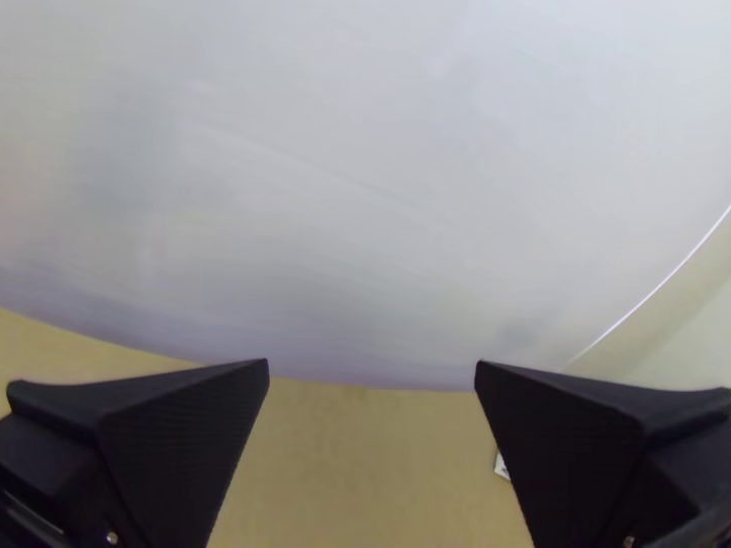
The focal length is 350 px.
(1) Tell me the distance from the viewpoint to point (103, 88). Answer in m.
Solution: The camera is 0.249 m from point (103, 88).
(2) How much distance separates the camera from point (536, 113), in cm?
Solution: About 37.7 cm from the camera.
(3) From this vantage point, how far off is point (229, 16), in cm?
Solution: Roughly 24.4 cm.
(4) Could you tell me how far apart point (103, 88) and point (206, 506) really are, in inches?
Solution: Around 15.3 in.
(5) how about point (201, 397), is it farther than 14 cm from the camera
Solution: no
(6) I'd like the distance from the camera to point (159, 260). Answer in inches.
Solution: Depth: 16.5 in.
